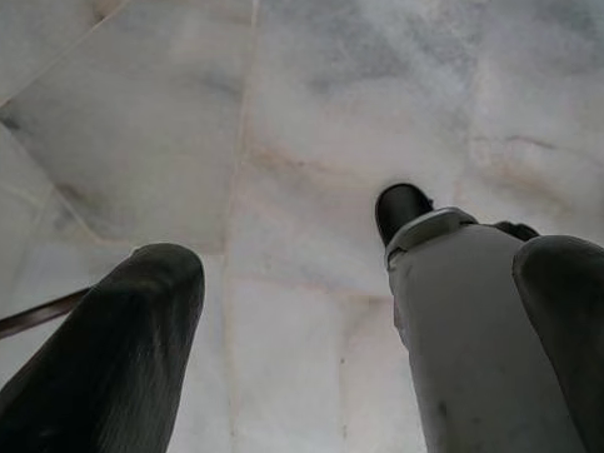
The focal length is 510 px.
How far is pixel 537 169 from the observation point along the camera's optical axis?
22.63 inches

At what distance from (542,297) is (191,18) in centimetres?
59.8

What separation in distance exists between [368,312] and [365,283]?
0.036m

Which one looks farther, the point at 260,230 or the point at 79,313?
the point at 260,230

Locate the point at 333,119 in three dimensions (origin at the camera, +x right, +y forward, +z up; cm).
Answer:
(3.7, 59.6, 12.4)

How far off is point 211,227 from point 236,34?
228 mm

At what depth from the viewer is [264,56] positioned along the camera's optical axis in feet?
1.962

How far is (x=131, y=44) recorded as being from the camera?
617 mm

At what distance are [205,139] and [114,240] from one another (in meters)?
0.171

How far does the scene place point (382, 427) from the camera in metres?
0.626

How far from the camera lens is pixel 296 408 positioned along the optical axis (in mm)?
637

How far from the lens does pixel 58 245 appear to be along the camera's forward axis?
653mm

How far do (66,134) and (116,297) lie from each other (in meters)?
0.632

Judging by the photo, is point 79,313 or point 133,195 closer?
point 79,313

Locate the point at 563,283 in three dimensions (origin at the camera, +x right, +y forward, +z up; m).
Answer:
(0.046, 0.086, -0.010)

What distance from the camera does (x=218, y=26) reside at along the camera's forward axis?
60.1 centimetres

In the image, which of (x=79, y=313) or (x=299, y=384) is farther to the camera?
(x=299, y=384)

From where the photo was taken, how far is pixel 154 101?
619mm

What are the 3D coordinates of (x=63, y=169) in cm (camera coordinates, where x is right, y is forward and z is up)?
(-29.2, 64.3, 7.0)

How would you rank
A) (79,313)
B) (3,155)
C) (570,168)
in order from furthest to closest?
(3,155) > (570,168) > (79,313)

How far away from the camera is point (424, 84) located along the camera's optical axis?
580 millimetres

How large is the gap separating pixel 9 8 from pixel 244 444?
23.95 inches

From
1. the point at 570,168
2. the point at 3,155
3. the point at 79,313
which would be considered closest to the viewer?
the point at 79,313
